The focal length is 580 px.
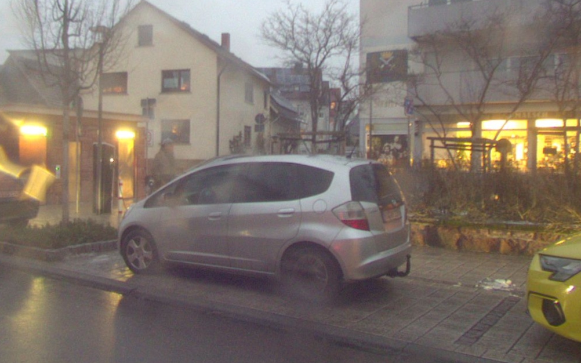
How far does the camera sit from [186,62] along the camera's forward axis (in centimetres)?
3023

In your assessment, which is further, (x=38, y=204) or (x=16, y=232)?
(x=38, y=204)

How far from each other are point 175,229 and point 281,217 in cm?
153

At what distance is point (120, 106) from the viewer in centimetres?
3118

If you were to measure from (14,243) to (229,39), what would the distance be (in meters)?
35.7

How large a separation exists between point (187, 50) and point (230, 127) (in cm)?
497

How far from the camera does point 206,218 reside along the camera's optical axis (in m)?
6.62

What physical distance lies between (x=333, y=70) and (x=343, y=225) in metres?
8.04

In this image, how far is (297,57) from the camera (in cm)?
1188

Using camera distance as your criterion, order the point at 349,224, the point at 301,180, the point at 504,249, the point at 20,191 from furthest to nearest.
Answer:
the point at 20,191, the point at 504,249, the point at 301,180, the point at 349,224

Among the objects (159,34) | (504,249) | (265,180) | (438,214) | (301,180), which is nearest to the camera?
(265,180)

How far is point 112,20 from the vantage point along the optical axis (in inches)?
374

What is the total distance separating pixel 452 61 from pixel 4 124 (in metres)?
18.3

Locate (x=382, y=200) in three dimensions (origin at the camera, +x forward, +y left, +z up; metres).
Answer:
(6.08, -0.92, -0.18)

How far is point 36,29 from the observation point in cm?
898

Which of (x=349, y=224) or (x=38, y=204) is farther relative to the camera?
(x=38, y=204)

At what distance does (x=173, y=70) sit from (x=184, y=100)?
68.9 inches

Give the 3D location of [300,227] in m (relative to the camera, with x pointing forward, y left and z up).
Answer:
(6.06, -0.09, -0.46)

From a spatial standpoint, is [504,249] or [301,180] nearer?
[301,180]

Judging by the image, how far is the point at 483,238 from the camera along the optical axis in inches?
362

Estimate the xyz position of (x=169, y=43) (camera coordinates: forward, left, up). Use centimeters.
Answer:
(3045, 650, 726)

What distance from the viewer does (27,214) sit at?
1038 centimetres

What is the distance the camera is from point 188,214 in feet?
22.5
